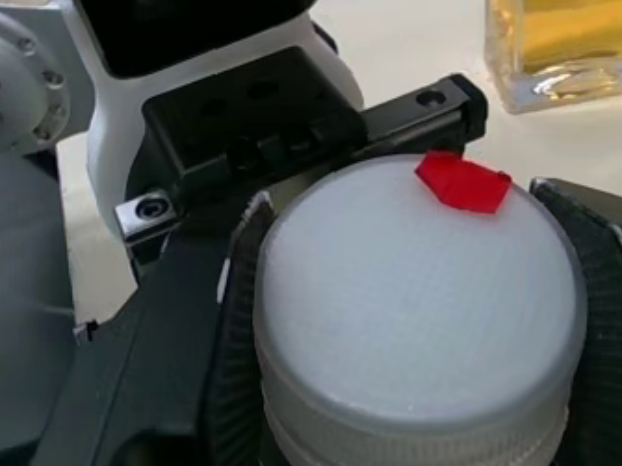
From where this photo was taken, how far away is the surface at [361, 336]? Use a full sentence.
From the lens, the surface at [361, 336] is about 7.5 centimetres away.
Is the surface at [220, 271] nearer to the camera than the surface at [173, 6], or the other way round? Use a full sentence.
In this photo, of the surface at [173, 6] and the surface at [220, 271], the one closer to the camera is the surface at [220, 271].
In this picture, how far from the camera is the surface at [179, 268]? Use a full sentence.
Measured from the camera, the surface at [179, 268] is 7.9 centimetres away.
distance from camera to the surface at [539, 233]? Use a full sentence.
The distance from the camera to the surface at [539, 233] is 8.0 centimetres.
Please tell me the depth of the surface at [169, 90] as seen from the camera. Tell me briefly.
The depth of the surface at [169, 90] is 13.7 centimetres.
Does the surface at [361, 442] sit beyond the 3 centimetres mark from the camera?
yes
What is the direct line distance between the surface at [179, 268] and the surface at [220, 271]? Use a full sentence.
A string stretched from the surface at [179, 268] to the surface at [220, 271] would measure 0.5 centimetres.
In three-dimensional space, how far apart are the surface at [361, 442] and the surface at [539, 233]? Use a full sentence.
Going straight from the surface at [361, 442] to the surface at [539, 233] covers 3.0 centimetres.
